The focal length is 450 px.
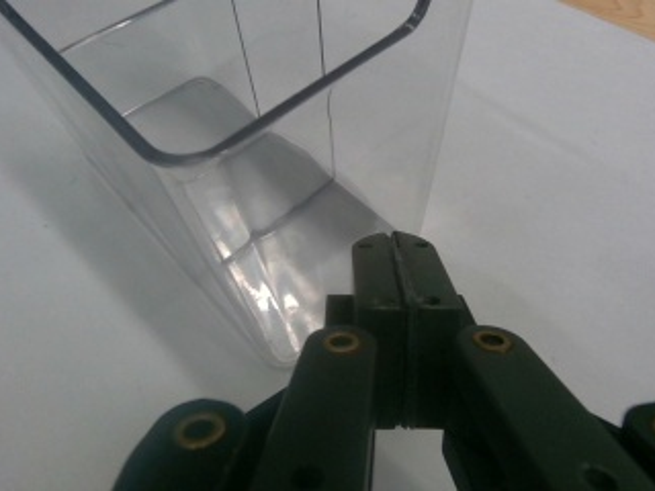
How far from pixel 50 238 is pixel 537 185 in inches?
6.65

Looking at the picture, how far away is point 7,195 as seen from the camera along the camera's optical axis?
0.547ft

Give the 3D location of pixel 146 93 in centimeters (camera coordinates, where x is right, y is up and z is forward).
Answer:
(-7.4, 6.3, 18.7)

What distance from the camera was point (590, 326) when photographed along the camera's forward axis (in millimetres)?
125

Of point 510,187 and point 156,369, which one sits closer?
point 156,369

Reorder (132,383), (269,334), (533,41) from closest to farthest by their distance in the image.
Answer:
(269,334), (132,383), (533,41)

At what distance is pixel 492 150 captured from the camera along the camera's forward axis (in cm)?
16.3

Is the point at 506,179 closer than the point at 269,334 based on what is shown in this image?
No

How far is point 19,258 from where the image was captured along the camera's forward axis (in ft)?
0.50

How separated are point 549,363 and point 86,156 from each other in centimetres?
17.1

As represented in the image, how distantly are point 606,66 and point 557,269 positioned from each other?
4.29 inches

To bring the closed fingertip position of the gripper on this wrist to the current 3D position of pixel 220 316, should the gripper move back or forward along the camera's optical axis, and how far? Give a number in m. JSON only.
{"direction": "forward", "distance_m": 0.023}

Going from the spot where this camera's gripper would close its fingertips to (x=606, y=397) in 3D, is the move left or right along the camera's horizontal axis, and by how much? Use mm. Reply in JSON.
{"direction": "right", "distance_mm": 60}

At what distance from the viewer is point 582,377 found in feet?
0.39

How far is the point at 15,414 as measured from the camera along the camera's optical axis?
124 millimetres

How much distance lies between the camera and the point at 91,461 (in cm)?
11.6

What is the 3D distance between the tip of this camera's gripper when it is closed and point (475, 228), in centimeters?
5.0

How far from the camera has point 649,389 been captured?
115 millimetres

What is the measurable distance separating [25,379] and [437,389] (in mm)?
117

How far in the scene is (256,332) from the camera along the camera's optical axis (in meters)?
0.11

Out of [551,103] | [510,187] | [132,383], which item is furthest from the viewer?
[551,103]

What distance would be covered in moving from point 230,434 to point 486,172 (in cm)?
13.3

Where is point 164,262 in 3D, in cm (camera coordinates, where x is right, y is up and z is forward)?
(-5.2, -0.6, 14.6)

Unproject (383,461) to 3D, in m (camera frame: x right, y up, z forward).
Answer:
(0.014, -0.054, 0.111)

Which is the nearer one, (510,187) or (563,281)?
(563,281)

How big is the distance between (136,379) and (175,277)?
0.03 meters

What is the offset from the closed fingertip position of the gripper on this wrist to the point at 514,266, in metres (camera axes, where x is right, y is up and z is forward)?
(0.045, 0.000, 0.025)
